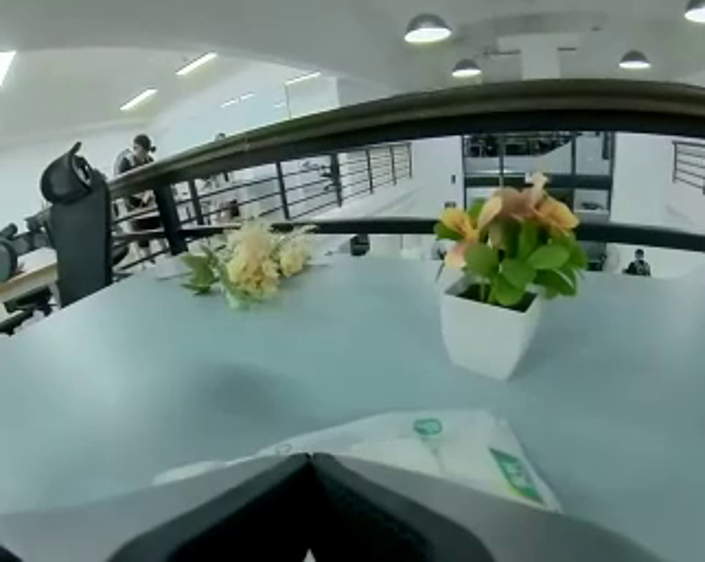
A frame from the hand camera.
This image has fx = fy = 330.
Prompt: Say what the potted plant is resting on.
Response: The potted plant is resting on a table.

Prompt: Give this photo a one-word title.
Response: Flowers

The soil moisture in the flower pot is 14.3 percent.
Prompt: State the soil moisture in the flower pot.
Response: 14.3 percent

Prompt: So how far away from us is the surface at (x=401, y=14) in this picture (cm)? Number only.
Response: 400.5

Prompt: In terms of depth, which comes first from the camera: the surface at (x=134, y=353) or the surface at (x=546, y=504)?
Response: surface at (x=546, y=504)

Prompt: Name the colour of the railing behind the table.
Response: The railing is black.

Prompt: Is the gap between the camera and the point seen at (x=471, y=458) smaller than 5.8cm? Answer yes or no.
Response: no

